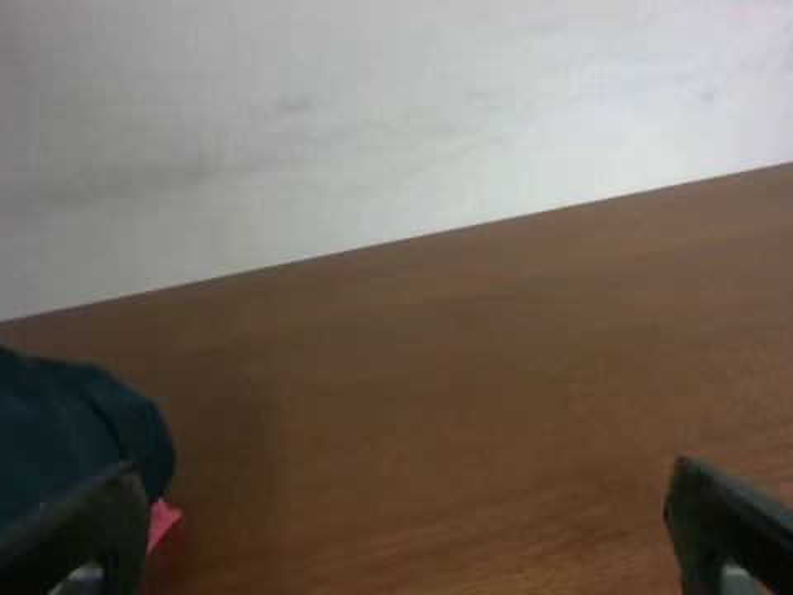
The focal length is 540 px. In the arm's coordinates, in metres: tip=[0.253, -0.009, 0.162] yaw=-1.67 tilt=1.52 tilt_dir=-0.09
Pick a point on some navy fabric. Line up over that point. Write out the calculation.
Navy fabric: at (7, 423)
Spot straight below the gripper: below the image
Gap right in the image ≈ -0.186 m
Gap up in the image ≈ 0.107 m
Image right, in the arm's axes = (cos(yaw), sin(yaw)) = (cos(-1.67), sin(-1.67)) = (-0.099, -0.995)
Image up, in the arm's axes = (-sin(yaw), cos(yaw)) = (0.995, -0.099)
Move = gap right · image right + gap up · image up = -0.186 · (-0.099, -0.995) + 0.107 · (0.995, -0.099) = (0.125, 0.174) m
Goal = tip + move = (0.253, -0.009) + (0.125, 0.174) = (0.378, 0.165) m
Length of the move = √(0.125² + 0.174²) = 0.214 m
Lined up to begin with (within 0.02 m)? 0.214 ≥ 0.02, so no
